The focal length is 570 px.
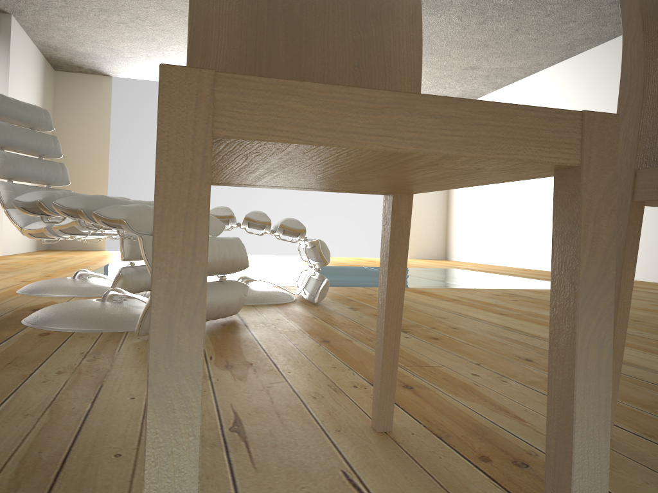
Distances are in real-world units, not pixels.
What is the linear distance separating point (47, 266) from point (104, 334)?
10.4 feet

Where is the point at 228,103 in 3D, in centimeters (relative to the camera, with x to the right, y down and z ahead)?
(-8, -10, 43)

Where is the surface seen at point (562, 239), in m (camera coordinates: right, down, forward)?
(0.22, 0.01, 0.53)

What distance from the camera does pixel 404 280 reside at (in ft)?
2.98

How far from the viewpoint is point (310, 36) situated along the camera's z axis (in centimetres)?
84

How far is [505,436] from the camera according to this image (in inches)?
36.7

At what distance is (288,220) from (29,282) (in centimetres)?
163

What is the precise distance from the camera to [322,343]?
1687 millimetres

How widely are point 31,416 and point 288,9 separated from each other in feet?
2.54

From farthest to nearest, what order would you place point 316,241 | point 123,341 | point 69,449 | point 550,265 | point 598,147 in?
1. point 550,265
2. point 316,241
3. point 123,341
4. point 69,449
5. point 598,147

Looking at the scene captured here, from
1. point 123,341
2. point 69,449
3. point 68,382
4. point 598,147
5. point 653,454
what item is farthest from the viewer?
point 123,341

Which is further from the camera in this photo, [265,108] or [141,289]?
[141,289]

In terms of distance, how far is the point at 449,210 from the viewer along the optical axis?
30.3 feet

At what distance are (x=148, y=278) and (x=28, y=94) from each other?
194 inches

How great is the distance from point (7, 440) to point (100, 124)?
25.6 feet

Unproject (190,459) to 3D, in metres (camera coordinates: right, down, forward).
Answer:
(-0.10, 0.17, 0.42)

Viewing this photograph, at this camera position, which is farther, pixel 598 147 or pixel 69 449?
pixel 69 449

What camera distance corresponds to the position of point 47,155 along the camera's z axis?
306cm

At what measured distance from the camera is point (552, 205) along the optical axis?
22.0ft

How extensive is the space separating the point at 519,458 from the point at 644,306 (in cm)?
263

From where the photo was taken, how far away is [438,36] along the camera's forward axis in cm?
597

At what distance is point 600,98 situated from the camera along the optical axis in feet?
19.7
